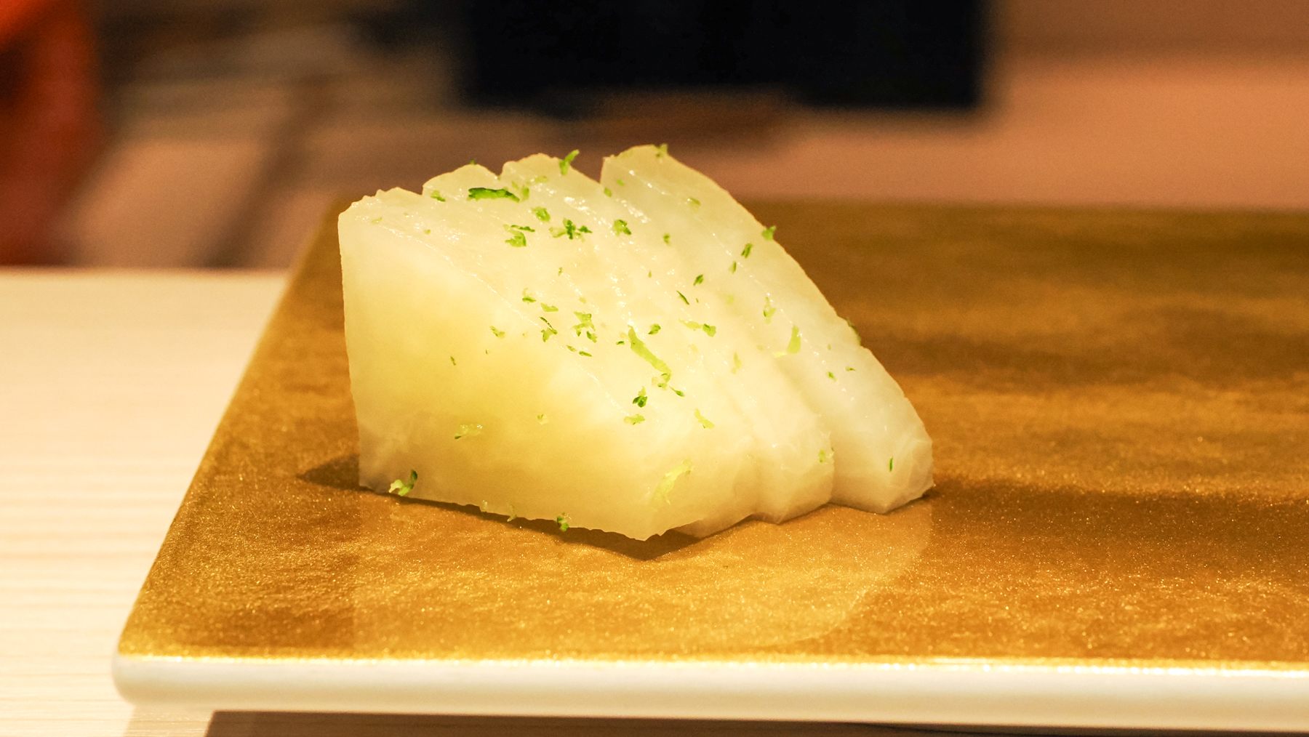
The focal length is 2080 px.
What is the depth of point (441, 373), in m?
0.22
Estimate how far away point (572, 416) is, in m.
0.21
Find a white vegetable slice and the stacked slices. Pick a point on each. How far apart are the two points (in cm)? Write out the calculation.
White vegetable slice: pixel (787, 328), depth ≈ 22.6 cm
Stacked slices: pixel (606, 356), depth ≈ 21.1 cm
Offset in the image plane ≈ 1.9 cm
Depth offset = 22.6 - 21.1 = 1.5 cm
Straight-line distance = √(offset in the image plane² + depth offset²) = √(1.9² + 1.5²) = 2.4 cm
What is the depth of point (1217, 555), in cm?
20.6
